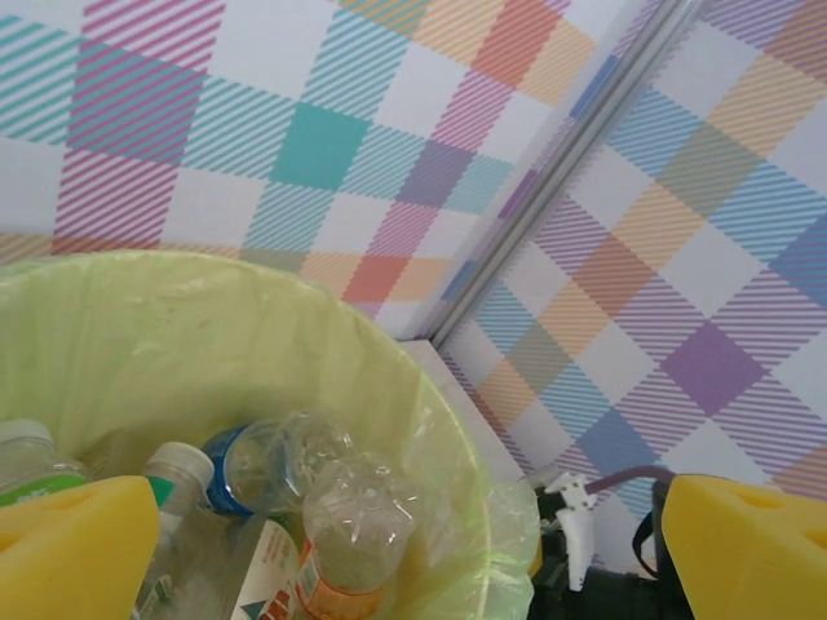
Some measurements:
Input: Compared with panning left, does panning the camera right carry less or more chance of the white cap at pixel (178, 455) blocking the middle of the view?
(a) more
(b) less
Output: b
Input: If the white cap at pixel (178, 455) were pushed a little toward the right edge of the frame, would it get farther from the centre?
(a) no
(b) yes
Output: a
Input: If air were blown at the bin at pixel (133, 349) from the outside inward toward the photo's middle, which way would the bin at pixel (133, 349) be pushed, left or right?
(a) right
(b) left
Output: a
